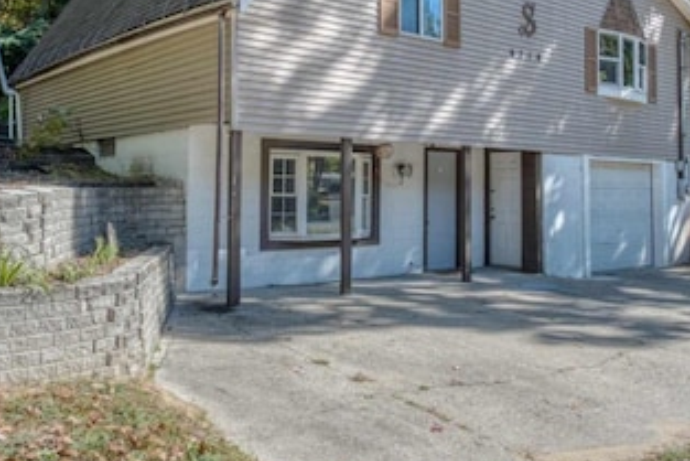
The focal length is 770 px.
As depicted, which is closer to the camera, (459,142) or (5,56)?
(459,142)

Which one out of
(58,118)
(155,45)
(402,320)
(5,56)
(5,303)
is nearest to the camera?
(5,303)

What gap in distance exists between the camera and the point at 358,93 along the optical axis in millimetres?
10663

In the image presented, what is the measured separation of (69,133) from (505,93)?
25.9 feet

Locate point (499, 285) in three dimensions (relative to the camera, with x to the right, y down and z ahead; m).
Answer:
(2.47, 0.85, 12.35)

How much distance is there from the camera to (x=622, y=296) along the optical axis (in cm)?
1178

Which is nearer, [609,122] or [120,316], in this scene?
[120,316]

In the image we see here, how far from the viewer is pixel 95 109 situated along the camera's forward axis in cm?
1310

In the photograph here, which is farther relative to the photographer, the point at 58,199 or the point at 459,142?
the point at 459,142

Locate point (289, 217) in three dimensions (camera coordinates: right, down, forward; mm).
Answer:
(-842, -230, 11844)

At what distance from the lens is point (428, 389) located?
21.4 feet

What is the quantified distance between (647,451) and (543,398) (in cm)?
122

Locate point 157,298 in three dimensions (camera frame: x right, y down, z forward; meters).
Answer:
(-1.90, 0.67, 7.93)

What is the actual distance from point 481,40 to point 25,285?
8.57 meters

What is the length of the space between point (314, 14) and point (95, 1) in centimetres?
711

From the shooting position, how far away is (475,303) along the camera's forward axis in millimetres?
10706

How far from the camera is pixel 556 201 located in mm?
13904

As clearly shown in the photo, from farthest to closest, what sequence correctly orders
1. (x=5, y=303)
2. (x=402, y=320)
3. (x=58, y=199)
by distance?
(x=402, y=320) → (x=58, y=199) → (x=5, y=303)

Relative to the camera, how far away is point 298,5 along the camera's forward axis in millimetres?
9920

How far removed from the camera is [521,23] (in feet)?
41.8

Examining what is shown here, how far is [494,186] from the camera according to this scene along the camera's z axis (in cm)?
1468

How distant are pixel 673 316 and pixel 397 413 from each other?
5784 millimetres

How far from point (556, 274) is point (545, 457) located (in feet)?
30.1
